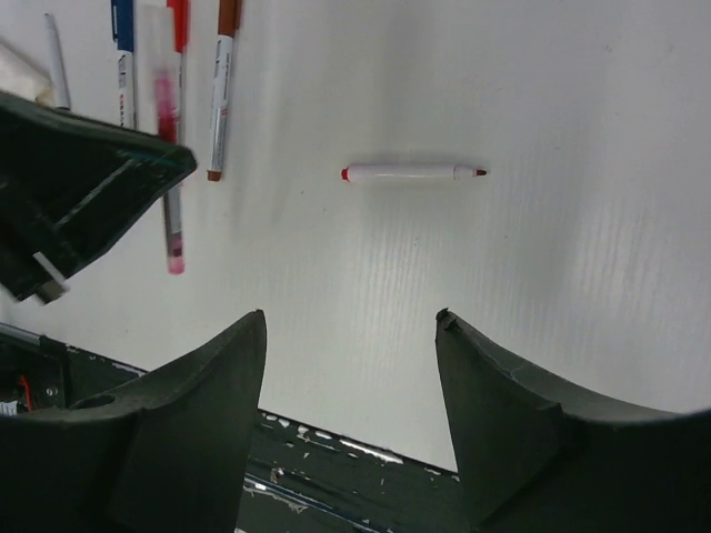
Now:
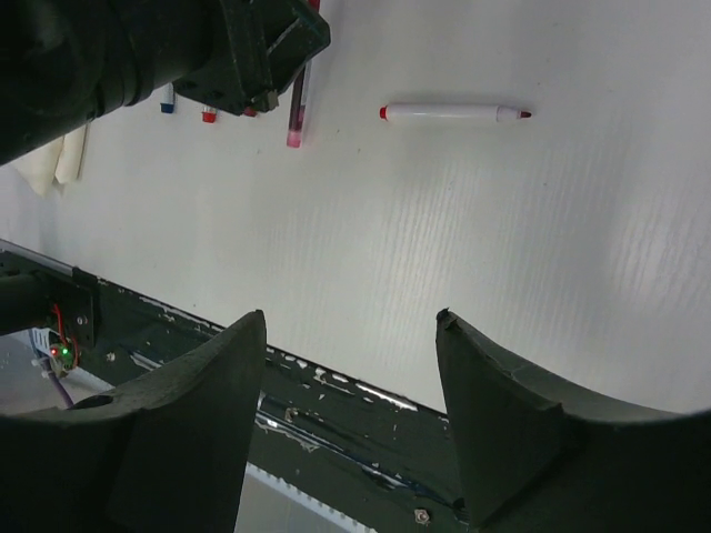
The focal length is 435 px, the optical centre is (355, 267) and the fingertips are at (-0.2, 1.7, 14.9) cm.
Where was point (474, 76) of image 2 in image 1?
[429, 138]
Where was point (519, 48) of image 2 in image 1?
[468, 111]
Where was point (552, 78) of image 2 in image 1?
[502, 137]
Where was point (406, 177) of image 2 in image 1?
[372, 233]
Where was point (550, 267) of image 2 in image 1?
[518, 312]
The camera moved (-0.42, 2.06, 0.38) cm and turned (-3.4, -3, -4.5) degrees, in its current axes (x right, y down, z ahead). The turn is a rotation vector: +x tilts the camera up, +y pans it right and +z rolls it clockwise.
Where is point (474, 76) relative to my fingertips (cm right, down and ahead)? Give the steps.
Same point in image 1: (429, 138)
Lens distortion: small
With the camera's turn undone = (429, 138) rotated by (3.4, 3, 4.5) degrees = (466, 115)
Shift in y = 115 - 76 = 39 px
Pixels from centre = 115 - 267 = -152 px
Depth = (focal length * move down - pixels from centre * move ahead) / shift = (435 * 2.06 - (-152) * 0.38) / 39 = (896.1 - (-57.76)) / 39 = 953.86 / 39 = 24.5 cm
Right of the camera ≈ 6.8 cm
Down from the camera ≈ -10.9 cm
From the fingertips = (right, down, depth) - fingertips = (6.8, -10.9, 24.5) - (-0.2, 1.7, 14.9) = (7.0, -12.6, 9.6) cm
If I closed now, would that point be between the fingertips? no
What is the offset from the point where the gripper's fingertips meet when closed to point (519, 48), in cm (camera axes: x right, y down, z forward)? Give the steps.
Same point in image 1: (468, 111)
Lens distortion: small
With the camera's turn undone = (468, 111) rotated by (3.4, 3, 4.5) degrees = (509, 89)
Shift in y = 89 - 48 = 41 px
Pixels from centre = 89 - 267 = -178 px
Depth = (focal length * move down - pixels from centre * move ahead) / shift = (435 * 2.06 - (-178) * 0.38) / 41 = (896.1 - (-67.64)) / 41 = 963.74 / 41 = 23.5 cm
Right of the camera ≈ 9.0 cm
Down from the camera ≈ -12.0 cm
From the fingertips = (right, down, depth) - fingertips = (9.0, -12.0, 23.5) - (-0.2, 1.7, 14.9) = (9.2, -13.7, 8.6) cm
If I closed now, would that point be between the fingertips? no
